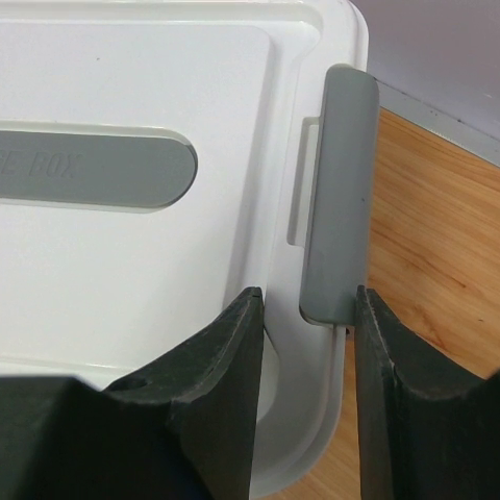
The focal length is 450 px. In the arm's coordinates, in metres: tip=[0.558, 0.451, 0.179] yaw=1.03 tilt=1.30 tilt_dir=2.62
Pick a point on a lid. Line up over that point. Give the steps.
Lid: at (54, 266)
Spot straight below the gripper: (288, 301)
Gap right in the picture ≈ -0.086 m
Gap up in the picture ≈ 0.015 m
Picture right, in the arm's axes = (cos(yaw), sin(yaw)) = (cos(1.03), sin(1.03)) = (0.515, 0.857)
Picture up, in the arm's axes = (-sin(yaw), cos(yaw)) = (-0.857, 0.515)
Move = gap right × picture right + gap up × picture up = -0.086 × (0.515, 0.857) + 0.015 × (-0.857, 0.515) = (-0.057, -0.066) m
New position = tip + move = (0.558, 0.451) + (-0.057, -0.066) = (0.501, 0.385) m
Distance to move = √((-0.057)² + (-0.066)²) = 0.087 m
Lined up before the move (within 0.02 m)? 0.087 ≥ 0.02, so no
